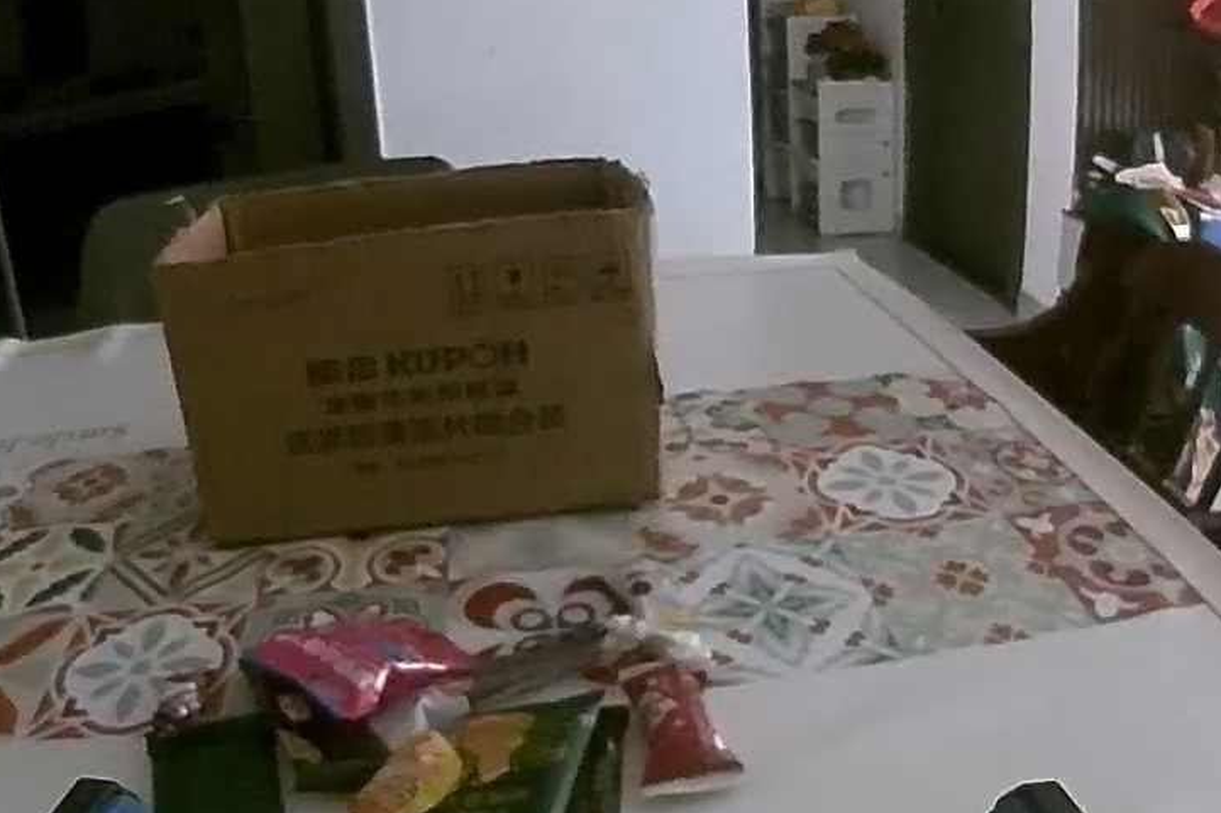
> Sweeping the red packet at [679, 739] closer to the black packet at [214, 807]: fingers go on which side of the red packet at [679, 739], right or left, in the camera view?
right
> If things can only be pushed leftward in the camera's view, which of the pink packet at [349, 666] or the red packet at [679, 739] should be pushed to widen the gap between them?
the pink packet
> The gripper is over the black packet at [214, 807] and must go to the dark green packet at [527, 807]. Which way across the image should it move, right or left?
right
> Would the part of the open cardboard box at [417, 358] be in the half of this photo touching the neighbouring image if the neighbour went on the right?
no
